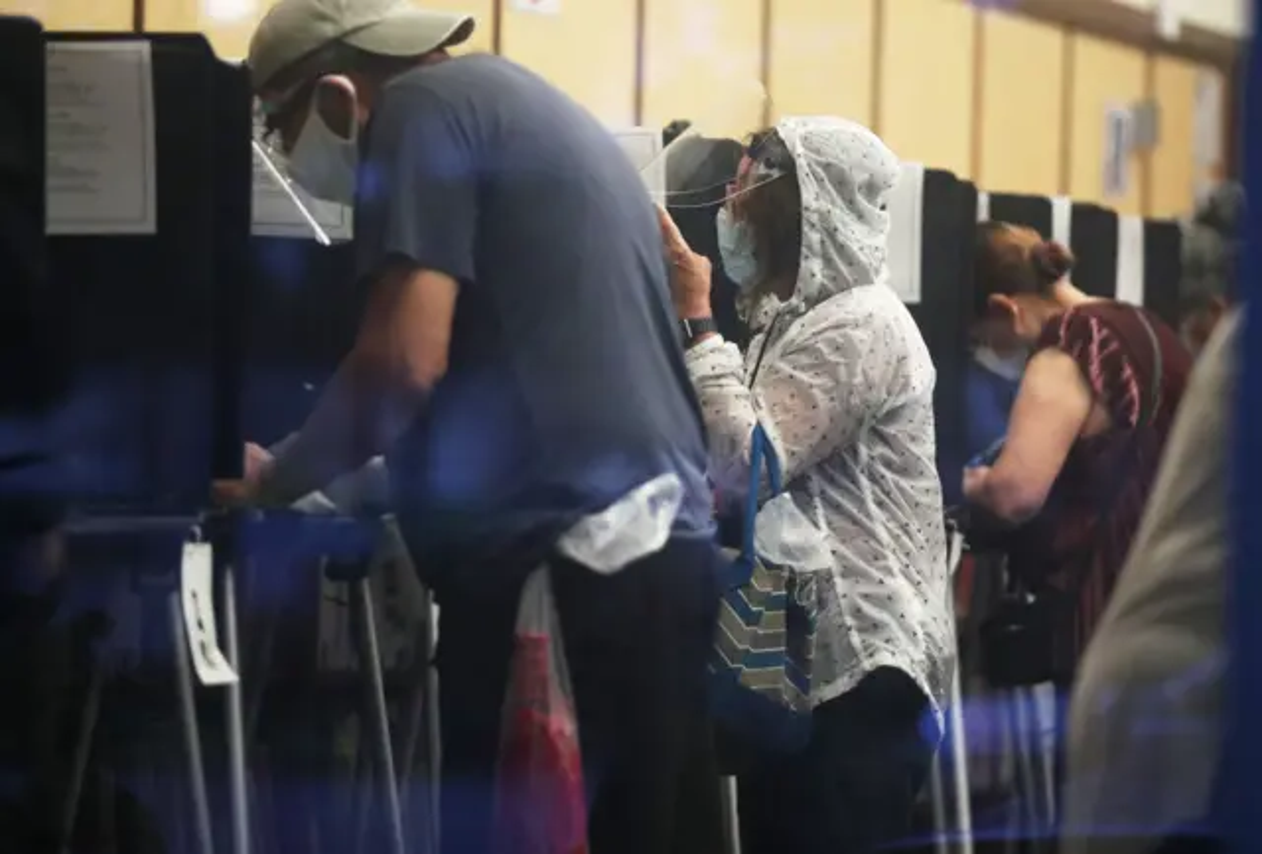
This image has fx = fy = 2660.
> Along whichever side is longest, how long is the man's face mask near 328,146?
About 0.6 feet, I think.
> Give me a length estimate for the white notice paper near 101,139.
I'd guess 0.9 feet.
